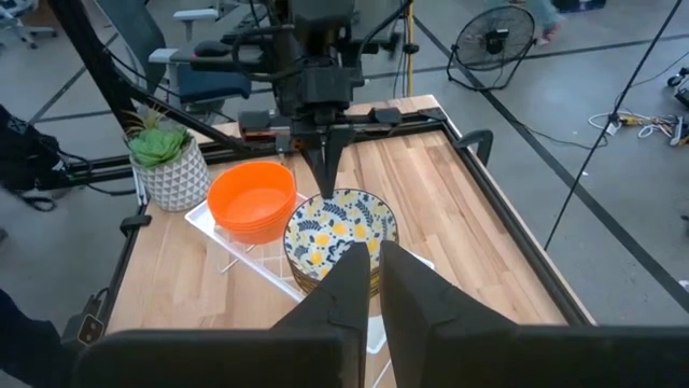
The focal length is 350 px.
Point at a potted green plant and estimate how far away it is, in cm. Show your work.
Position in the image: (166, 156)
Edge pixels: (138, 174), (195, 141)
Size in the image = √((195 - 138)² + (174 - 141)²) = 66 px
True size ≈ 12.5 cm
Depth = focal length × true size / size in the image = 350 × 12.5 / 66 = 66.3 cm
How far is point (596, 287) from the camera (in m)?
1.505
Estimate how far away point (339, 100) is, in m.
0.358
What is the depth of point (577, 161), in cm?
209.1
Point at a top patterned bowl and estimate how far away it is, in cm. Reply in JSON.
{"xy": [350, 219], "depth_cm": 43.0}
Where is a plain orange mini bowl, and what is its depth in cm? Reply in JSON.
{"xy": [252, 193], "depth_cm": 52.8}
